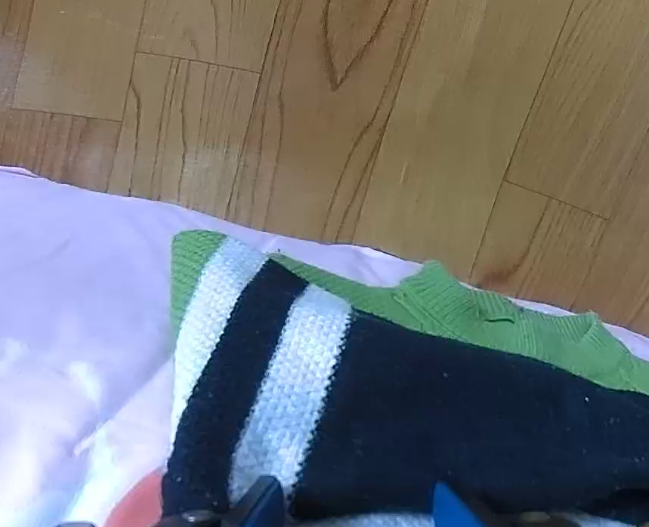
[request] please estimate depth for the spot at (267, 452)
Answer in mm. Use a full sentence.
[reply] The spot at (267, 452) sits 160 millimeters from the camera.
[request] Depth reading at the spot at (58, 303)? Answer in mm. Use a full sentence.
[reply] The estimated depth of the spot at (58, 303) from the camera is 231 millimeters.
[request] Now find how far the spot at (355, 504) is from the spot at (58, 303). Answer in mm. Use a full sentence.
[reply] Measured point to point, the spot at (58, 303) and the spot at (355, 504) are 158 millimeters apart.
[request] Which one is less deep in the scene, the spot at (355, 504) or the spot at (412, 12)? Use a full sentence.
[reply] Of the spot at (412, 12) and the spot at (355, 504), the one nearer the lens is the spot at (355, 504).
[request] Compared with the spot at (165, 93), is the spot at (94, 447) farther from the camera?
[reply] no
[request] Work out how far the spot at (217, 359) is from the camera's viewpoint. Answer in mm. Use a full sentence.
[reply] The range from the camera to the spot at (217, 359) is 183 millimeters.
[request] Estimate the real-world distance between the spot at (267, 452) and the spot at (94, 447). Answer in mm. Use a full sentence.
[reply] The Euclidean distance from the spot at (267, 452) to the spot at (94, 447) measures 57 millimeters.
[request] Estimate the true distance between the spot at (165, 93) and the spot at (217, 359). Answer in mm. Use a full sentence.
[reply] Between the spot at (165, 93) and the spot at (217, 359), the distance is 234 millimeters.
